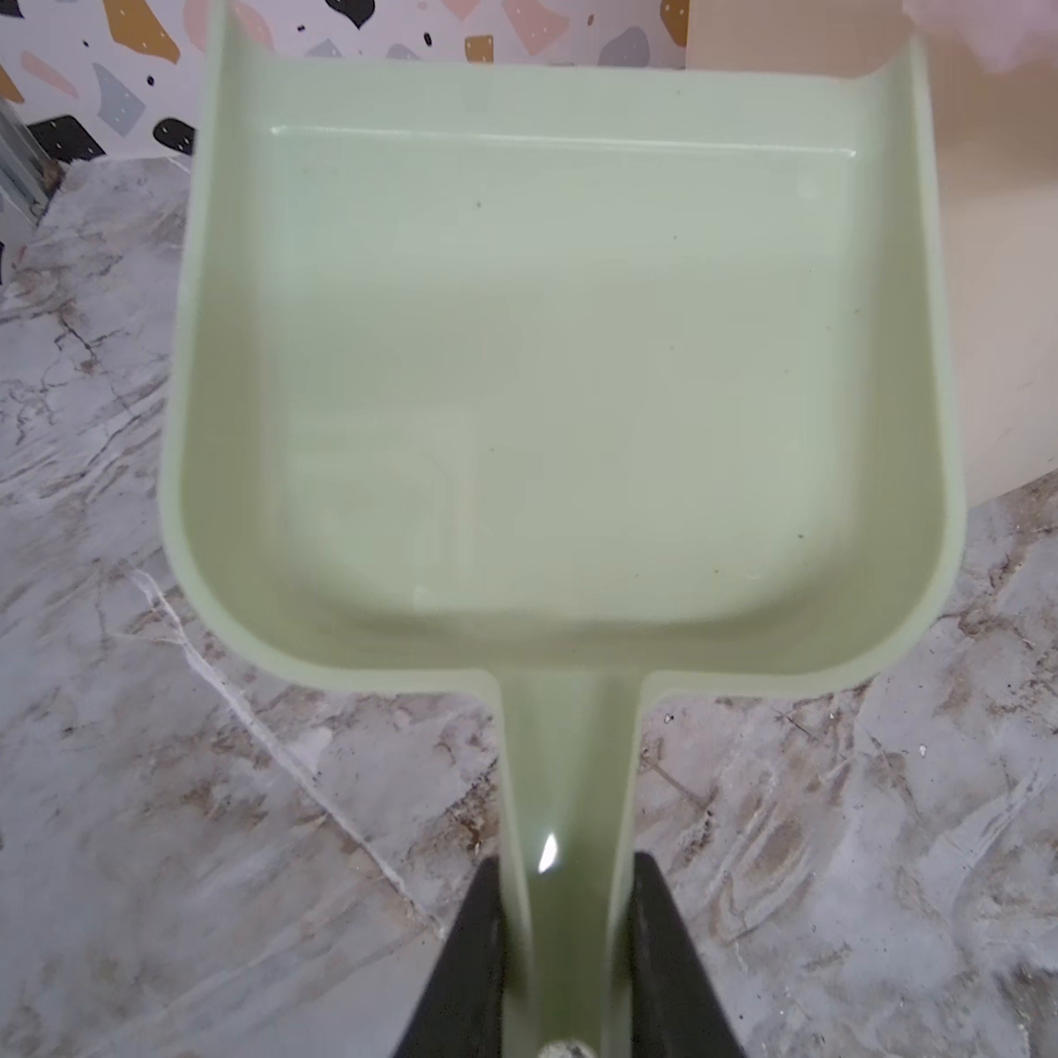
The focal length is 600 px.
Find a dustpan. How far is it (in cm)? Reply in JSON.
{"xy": [568, 367], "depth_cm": 11.2}
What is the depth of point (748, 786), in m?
0.242
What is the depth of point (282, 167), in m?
0.113
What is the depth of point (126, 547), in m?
0.306
